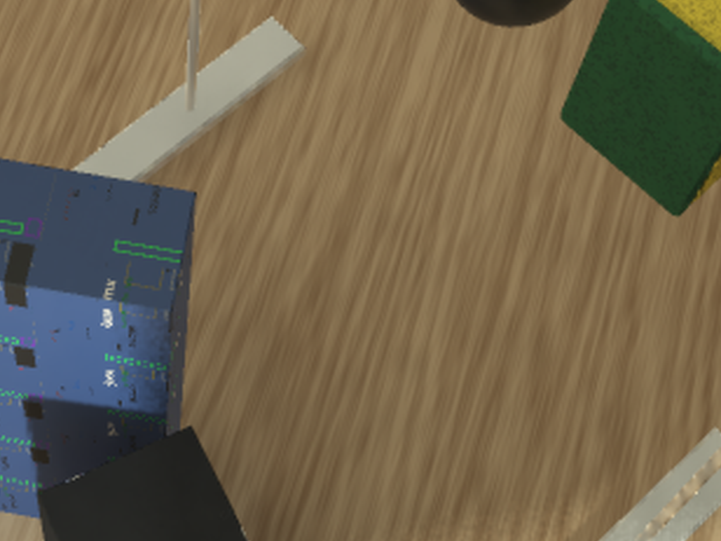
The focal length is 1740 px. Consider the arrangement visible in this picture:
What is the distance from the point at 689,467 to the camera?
94.9cm

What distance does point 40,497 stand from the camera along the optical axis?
0.710 metres

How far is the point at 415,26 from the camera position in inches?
41.73

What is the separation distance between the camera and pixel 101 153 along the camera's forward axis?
3.235ft

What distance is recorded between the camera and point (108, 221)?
25.49 inches
